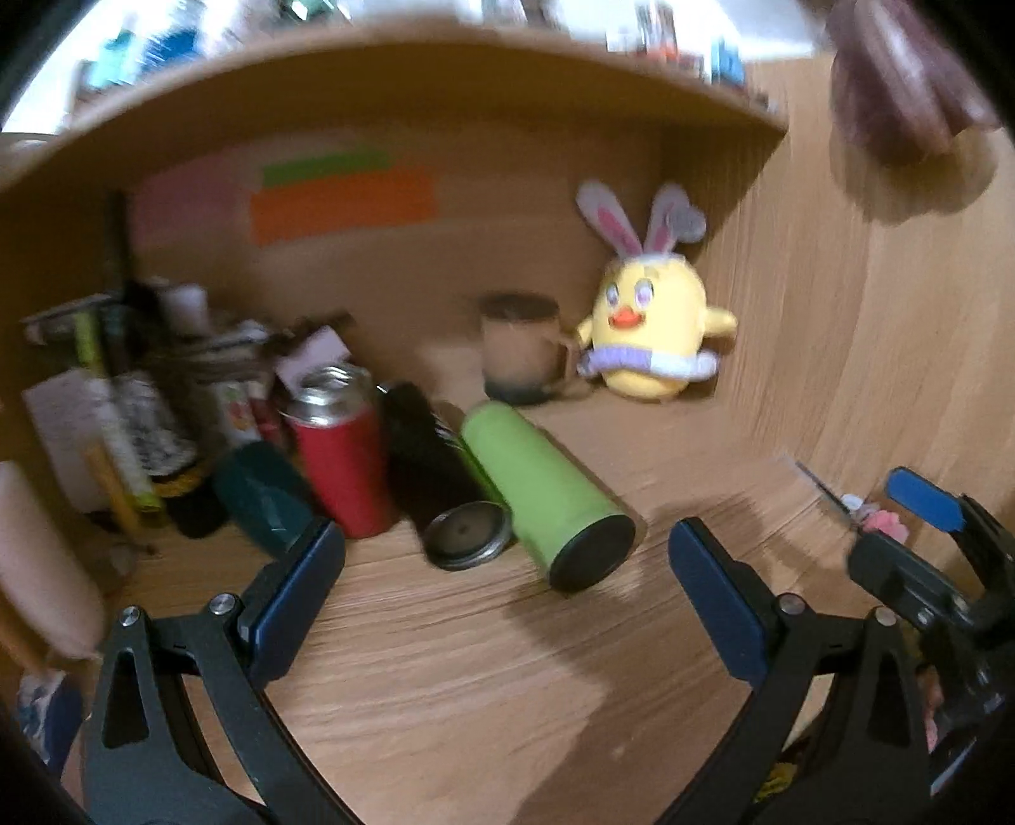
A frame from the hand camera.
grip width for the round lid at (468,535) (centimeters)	6.4
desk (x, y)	(476,667)
